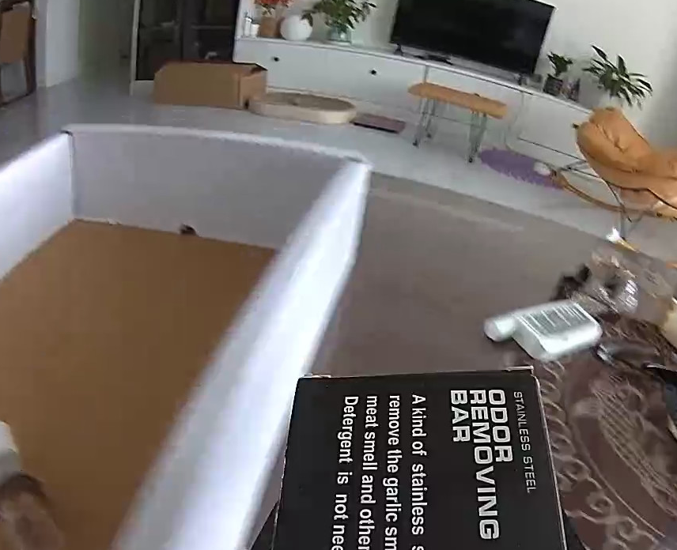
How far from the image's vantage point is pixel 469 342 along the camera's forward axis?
372 mm

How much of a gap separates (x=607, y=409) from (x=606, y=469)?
63mm

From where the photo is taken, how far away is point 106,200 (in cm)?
44.6

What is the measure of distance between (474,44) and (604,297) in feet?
8.791

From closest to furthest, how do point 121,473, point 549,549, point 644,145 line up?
point 549,549, point 121,473, point 644,145

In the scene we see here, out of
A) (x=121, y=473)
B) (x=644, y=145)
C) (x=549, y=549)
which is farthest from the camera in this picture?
(x=644, y=145)

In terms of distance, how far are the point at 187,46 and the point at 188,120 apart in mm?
855

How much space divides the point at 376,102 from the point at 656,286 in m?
2.520

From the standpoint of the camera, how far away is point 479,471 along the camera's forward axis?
3.65 inches

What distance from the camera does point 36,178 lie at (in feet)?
1.287

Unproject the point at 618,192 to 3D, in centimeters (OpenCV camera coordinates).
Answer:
(113.0, -39.9, 177.7)

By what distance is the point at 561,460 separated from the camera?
28.0 cm

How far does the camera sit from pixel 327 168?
390 millimetres

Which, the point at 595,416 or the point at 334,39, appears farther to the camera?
the point at 334,39

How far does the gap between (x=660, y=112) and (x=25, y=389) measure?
3275 mm

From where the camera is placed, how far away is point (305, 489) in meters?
0.095

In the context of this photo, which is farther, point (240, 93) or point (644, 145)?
point (240, 93)

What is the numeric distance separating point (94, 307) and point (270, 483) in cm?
22.7

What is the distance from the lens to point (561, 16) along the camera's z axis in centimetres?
240.1

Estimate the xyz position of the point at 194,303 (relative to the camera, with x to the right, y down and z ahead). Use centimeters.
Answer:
(-11.7, 1.9, 38.6)

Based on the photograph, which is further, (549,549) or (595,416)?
(595,416)

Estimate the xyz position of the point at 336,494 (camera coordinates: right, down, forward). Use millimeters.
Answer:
(-1, 45, 93)

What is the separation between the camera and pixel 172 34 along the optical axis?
2960 mm
